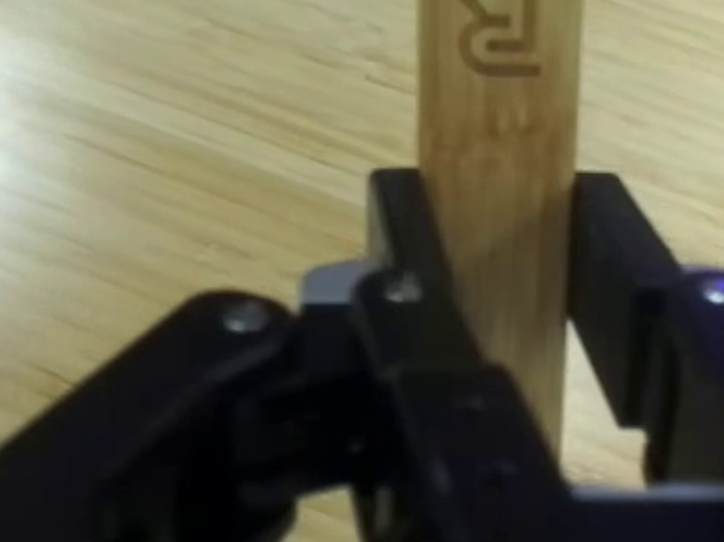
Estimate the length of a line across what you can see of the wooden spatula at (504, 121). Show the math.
Real size: about 2.2 cm
Edges: (420, 121), (576, 121)
Size in pixels = 576 - 420 = 156 px
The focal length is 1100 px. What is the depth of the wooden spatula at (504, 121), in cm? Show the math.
Distance from the camera = focal length * real size / size in pixels = 1100 * 2.2 / 156 = 15.5 cm
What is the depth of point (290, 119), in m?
0.363
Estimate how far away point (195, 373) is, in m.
0.109
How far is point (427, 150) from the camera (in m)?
0.160
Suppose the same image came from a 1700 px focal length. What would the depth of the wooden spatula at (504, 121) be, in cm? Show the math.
Distance from the camera = focal length * real size / size in pixels = 1700 * 2.2 / 156 = 24.0 cm
